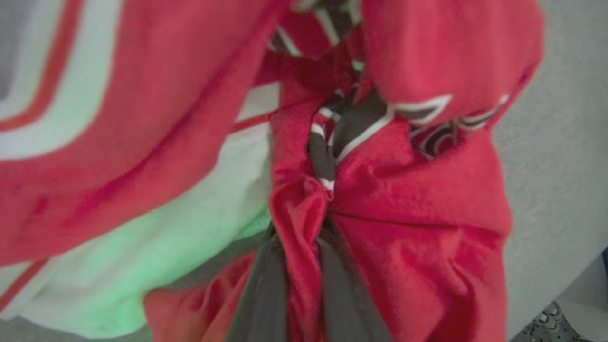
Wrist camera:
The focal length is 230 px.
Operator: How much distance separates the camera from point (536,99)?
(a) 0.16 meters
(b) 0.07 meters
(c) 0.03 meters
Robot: a
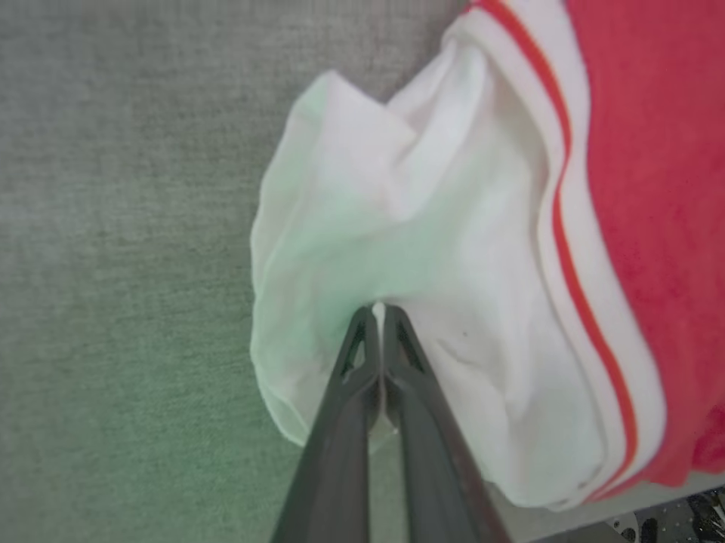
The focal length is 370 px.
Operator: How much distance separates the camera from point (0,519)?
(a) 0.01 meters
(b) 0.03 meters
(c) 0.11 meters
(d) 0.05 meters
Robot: c
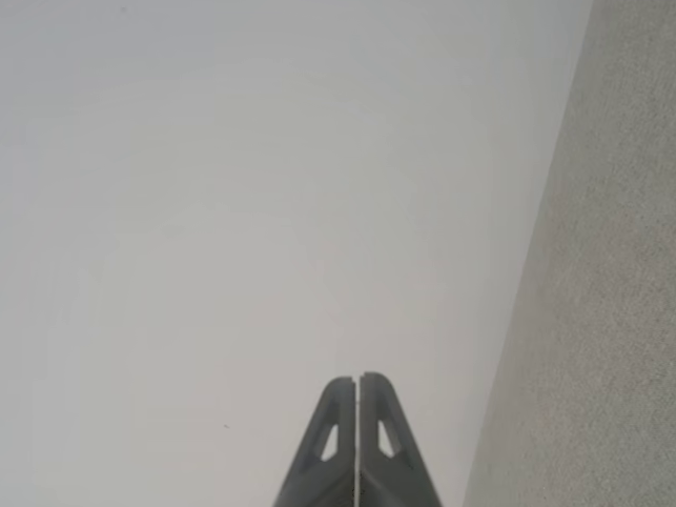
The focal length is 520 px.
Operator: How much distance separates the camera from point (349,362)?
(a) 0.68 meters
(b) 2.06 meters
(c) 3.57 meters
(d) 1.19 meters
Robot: a
